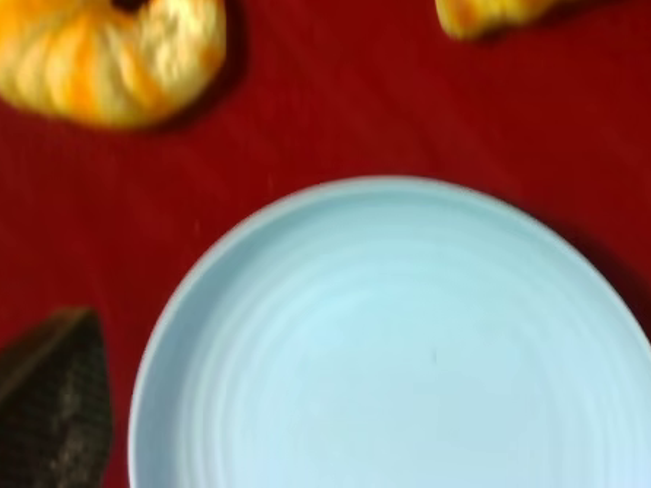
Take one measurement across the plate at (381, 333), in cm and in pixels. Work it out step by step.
Real size: about 19.8 cm
Edges: (153, 333), (642, 333)
Size in pixels = 642 - 153 = 489 px
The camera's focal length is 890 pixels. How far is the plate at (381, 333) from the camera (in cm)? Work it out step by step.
Distance = focal length * real size / size in pixels = 890 * 19.8 / 489 = 36.0 cm
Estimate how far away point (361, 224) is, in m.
0.378
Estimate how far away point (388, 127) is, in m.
0.388
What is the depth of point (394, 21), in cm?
38.8
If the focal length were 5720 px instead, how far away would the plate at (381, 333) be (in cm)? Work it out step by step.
Distance = focal length * real size / size in pixels = 5720 * 19.8 / 489 = 231.6 cm
